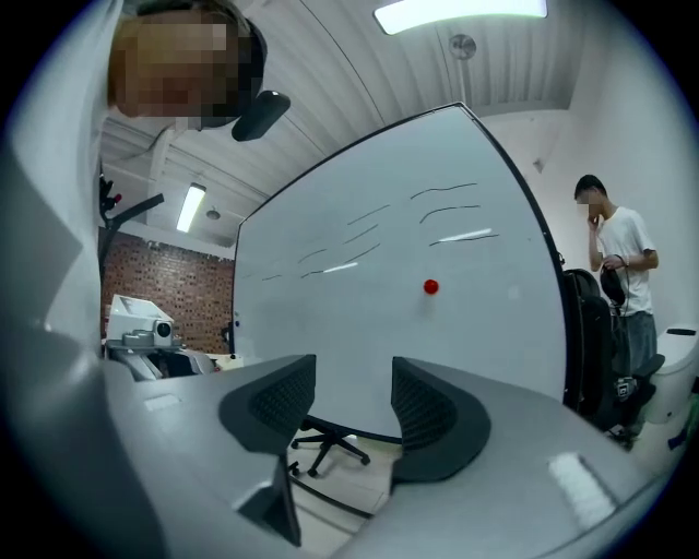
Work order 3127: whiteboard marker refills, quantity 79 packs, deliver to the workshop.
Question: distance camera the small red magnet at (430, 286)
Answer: 11.9 inches

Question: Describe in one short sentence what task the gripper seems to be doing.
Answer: The open gripper is facing a whiteboard with dark lines on it, perhaps to wipe it.

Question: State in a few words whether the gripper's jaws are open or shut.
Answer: Open, with nothing between them

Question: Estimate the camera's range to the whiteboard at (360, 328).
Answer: 14.7 inches

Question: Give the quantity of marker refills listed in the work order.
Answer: 79 packs

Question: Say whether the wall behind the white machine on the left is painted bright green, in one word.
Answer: No

